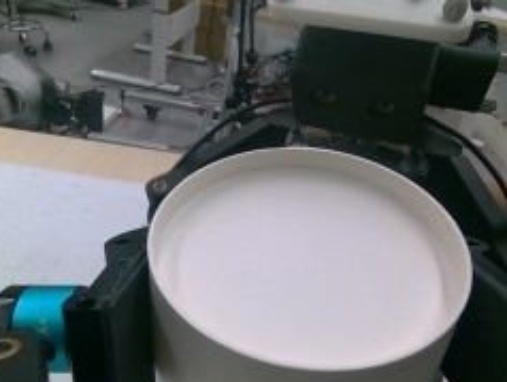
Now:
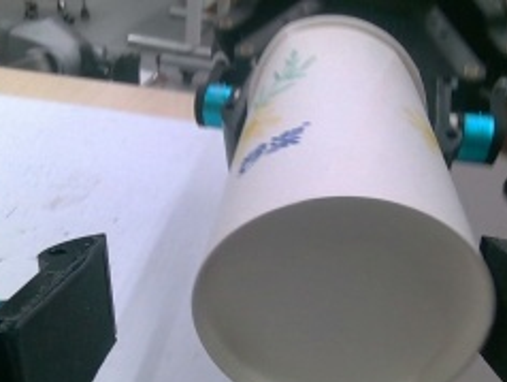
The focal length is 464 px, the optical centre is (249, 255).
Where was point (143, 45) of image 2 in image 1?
[107, 79]
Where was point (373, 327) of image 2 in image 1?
out of view
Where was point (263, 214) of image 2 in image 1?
moved
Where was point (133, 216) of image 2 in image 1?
hidden
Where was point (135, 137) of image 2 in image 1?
[98, 206]
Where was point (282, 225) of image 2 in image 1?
moved
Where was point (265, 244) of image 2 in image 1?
moved
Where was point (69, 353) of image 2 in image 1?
on the gripper
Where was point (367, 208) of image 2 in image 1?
moved
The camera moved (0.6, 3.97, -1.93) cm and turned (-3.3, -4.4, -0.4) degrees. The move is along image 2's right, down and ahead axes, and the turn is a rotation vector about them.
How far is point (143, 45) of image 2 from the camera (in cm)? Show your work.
In image 1: (107, 79)
Lens distortion: small
Without the rotation = (107, 79) rotated by (3.3, 4.4, 0.4) degrees = (144, 51)
Disparity in y = 51 - 45 = 6 px, too small to triangulate
Depth ≈ 250.3 cm
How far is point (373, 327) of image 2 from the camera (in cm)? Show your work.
In image 1: out of view, so can't triangulate
Depth ≈ 7.8 cm
